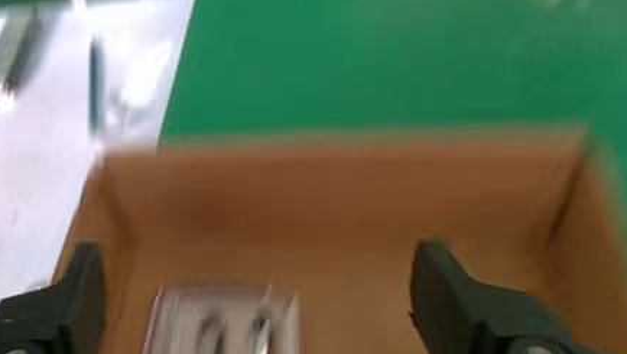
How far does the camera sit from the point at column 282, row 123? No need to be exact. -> 13 inches.
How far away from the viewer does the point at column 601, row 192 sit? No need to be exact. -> 9 inches.
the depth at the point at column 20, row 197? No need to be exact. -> 18 inches.
